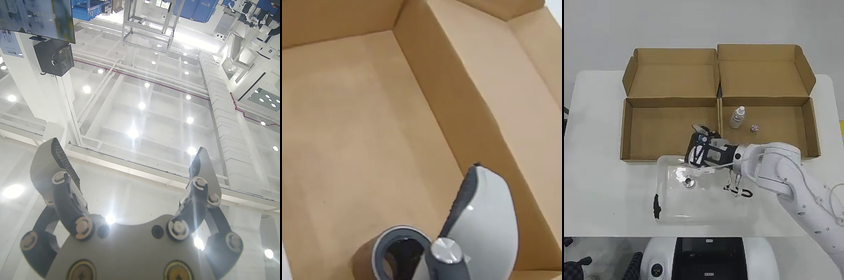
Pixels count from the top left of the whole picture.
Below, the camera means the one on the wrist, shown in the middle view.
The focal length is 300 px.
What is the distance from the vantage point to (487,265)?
9.7cm

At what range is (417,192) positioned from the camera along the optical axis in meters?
0.310

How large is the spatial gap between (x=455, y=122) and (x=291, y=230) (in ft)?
0.651

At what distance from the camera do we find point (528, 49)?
1.595ft

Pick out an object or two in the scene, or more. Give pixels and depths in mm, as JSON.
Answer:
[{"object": "dark cylindrical bushing", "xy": [396, 264], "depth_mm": 253}]

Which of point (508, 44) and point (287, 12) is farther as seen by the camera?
point (508, 44)

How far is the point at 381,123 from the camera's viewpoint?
0.329m

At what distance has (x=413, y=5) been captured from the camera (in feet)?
1.153

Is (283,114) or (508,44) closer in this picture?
(283,114)

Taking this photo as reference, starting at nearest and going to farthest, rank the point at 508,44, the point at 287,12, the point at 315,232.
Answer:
the point at 315,232, the point at 287,12, the point at 508,44

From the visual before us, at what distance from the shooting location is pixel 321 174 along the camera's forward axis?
280mm

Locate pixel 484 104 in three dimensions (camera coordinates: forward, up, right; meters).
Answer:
(0.306, 0.032, 0.053)

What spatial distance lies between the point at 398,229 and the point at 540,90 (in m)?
0.316

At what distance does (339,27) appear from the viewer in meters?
0.339

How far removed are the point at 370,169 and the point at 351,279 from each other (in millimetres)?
107

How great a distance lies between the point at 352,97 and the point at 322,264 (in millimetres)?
177

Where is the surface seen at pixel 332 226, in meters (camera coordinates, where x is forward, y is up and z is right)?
(0.263, -0.078, -0.082)

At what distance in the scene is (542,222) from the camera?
27.6 cm
